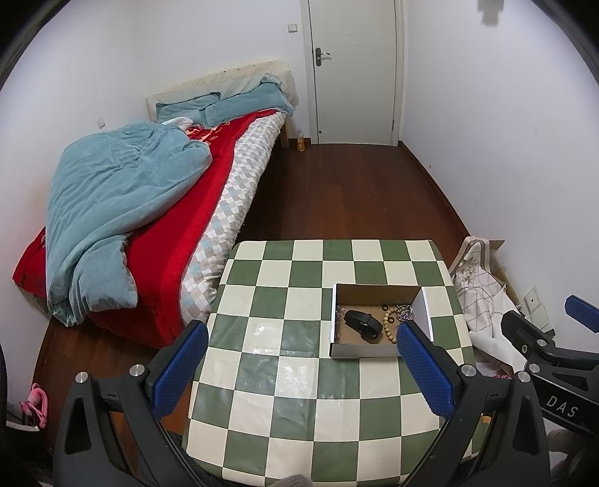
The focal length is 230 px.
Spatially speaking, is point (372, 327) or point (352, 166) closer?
point (372, 327)

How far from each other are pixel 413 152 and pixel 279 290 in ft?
6.57

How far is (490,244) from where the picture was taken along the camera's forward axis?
2.389ft

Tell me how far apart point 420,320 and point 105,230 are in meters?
0.82

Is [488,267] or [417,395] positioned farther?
[488,267]

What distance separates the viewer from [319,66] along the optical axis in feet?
5.26

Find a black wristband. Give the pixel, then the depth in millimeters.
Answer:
(362,323), 397 millimeters

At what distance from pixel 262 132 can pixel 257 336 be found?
1.24 m

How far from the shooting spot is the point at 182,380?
7.6 centimetres

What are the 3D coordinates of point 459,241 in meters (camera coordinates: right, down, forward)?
(0.986, -0.077, 1.182)

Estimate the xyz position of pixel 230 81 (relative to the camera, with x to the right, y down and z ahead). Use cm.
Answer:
(-67.8, -164.1, 165.9)

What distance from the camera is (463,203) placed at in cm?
114.0

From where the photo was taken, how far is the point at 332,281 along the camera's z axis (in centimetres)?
51.9

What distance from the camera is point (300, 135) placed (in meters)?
2.03

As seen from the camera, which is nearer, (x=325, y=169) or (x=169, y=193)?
(x=169, y=193)

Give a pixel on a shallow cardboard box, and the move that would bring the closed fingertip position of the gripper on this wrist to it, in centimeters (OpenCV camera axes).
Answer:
(425,305), offset (23.3, 6.2, 25.0)

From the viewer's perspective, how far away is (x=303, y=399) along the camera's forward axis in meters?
0.35

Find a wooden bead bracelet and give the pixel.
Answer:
[389, 330]

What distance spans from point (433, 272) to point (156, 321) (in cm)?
74.8

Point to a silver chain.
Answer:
[404, 311]

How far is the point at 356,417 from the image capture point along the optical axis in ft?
1.04
